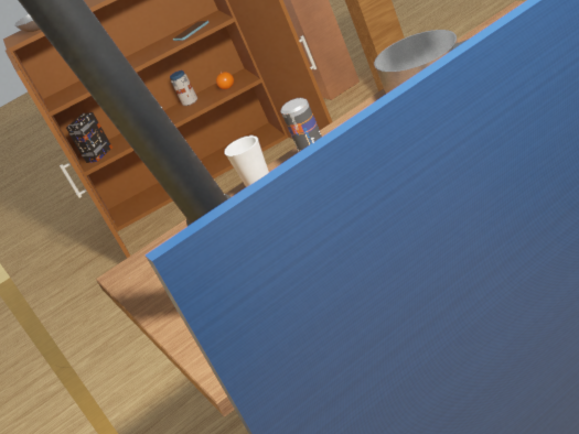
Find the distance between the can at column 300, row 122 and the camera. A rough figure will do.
1.6 m
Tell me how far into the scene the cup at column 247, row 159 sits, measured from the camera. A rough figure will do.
1.6 m
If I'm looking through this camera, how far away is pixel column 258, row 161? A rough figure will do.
1.6 m
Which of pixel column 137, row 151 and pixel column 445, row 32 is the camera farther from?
Pixel column 445, row 32
